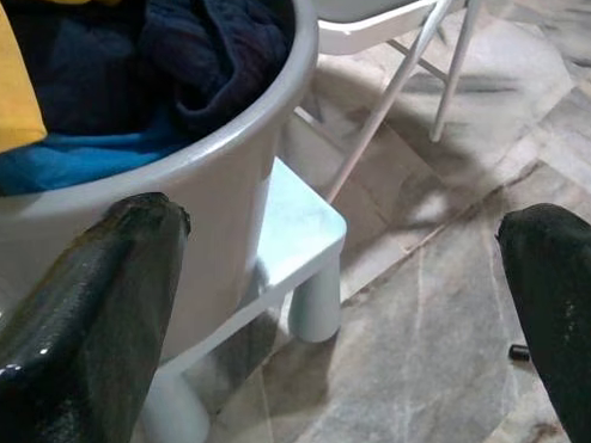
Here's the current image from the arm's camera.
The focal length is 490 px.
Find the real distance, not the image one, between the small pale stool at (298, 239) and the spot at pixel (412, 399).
Somewhere around 0.378 metres.
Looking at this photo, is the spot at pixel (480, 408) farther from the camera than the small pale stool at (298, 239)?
Yes
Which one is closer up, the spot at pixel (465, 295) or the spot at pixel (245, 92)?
It's the spot at pixel (245, 92).
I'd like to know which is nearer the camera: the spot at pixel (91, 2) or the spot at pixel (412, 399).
The spot at pixel (91, 2) is the nearer one.
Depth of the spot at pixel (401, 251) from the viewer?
Looks like 0.935 metres.
